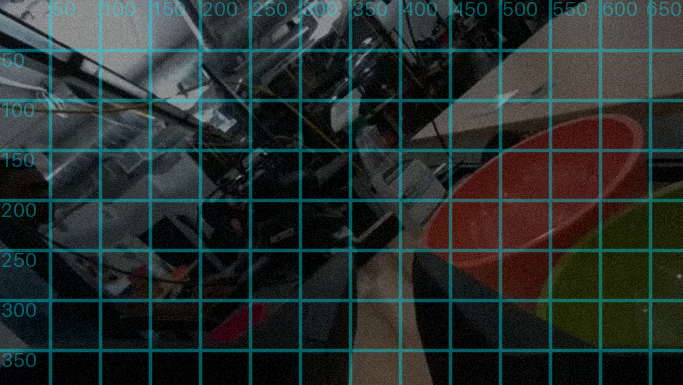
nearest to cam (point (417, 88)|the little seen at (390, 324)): the little seen at (390, 324)
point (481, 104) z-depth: 1039 mm
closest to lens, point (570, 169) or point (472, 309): point (472, 309)
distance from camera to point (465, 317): 69 mm
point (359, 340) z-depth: 528 mm
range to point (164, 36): 4001 mm
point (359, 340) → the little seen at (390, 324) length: 55 mm
